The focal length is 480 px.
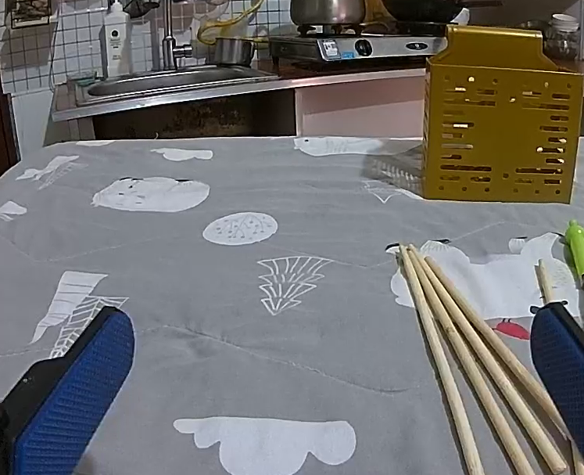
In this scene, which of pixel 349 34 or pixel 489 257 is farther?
pixel 349 34

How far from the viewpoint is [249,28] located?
161.0 cm

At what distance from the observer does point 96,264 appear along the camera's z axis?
0.345 meters

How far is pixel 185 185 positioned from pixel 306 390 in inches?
12.23

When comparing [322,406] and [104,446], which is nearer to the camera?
[104,446]

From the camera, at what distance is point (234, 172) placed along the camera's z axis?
0.525 metres

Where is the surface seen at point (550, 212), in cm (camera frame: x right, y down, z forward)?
(23.7, -1.8, 40.1)

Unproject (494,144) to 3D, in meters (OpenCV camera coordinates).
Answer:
(0.188, -0.084, 0.415)

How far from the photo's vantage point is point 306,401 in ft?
0.739

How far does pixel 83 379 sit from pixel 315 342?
7.38 inches

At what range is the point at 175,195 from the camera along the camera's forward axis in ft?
1.544

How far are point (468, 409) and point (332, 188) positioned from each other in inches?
11.74

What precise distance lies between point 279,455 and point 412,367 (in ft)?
0.283

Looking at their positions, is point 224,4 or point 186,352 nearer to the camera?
point 186,352

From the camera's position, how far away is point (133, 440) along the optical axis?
0.200 m

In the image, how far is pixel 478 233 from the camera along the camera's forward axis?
14.78 inches

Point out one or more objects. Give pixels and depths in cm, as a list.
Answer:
- tablecloth [173,225]: 40.7 cm
- gold utensil holder [502,131]: 40.8 cm

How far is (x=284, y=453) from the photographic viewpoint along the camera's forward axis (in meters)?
0.196
